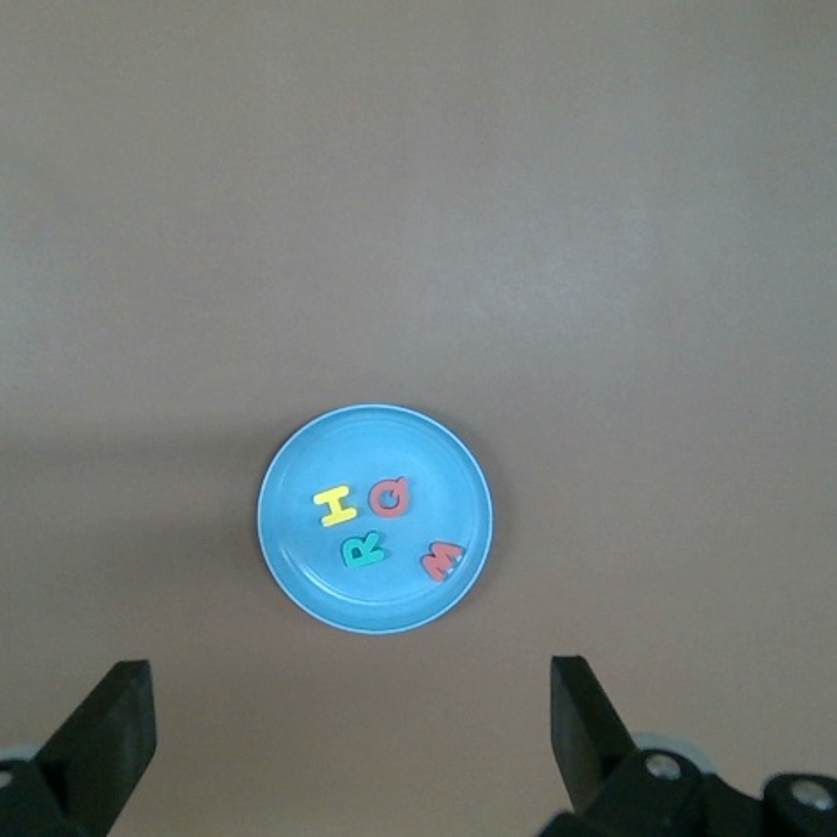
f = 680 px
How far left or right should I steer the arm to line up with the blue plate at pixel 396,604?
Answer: 13 mm to the right
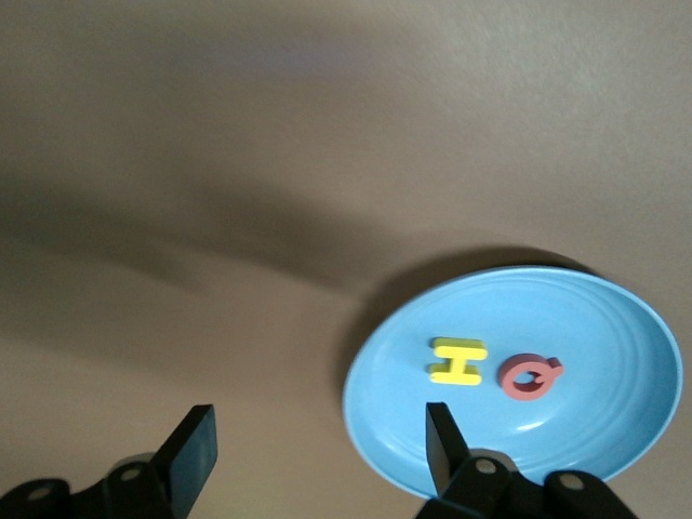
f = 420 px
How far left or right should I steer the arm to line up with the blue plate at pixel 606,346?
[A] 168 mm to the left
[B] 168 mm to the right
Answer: [B] 168 mm to the right
